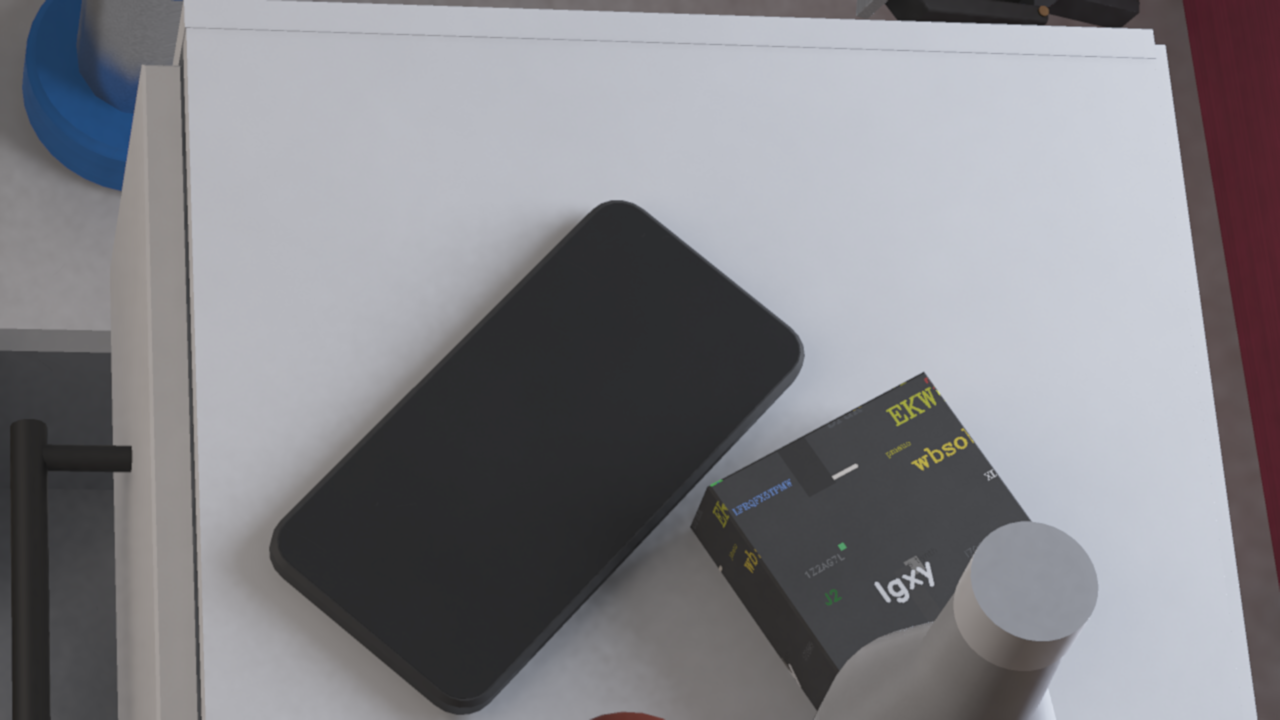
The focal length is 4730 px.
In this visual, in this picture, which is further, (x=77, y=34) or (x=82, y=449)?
(x=77, y=34)

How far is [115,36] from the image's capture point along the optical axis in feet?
6.87

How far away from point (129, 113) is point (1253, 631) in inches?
22.22

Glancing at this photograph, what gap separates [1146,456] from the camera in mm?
1366

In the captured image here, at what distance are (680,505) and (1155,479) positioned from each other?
0.14m

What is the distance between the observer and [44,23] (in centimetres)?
215.9

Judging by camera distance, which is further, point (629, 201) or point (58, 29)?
point (58, 29)

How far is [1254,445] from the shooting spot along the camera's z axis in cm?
220.8

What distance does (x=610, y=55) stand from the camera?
4.582ft

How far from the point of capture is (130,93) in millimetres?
2130

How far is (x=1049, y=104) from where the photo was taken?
1415 millimetres

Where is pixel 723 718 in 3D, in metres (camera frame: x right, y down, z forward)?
(0.023, 0.099, 1.304)

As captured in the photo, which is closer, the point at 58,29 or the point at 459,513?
the point at 459,513

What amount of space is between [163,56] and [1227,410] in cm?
52.5

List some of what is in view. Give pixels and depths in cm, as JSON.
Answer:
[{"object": "phone", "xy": [536, 456], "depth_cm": 132.2}]

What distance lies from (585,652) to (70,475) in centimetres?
34.7

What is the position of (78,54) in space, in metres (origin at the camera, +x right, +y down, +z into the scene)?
(-0.255, -0.139, 2.149)

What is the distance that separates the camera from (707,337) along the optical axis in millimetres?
1349
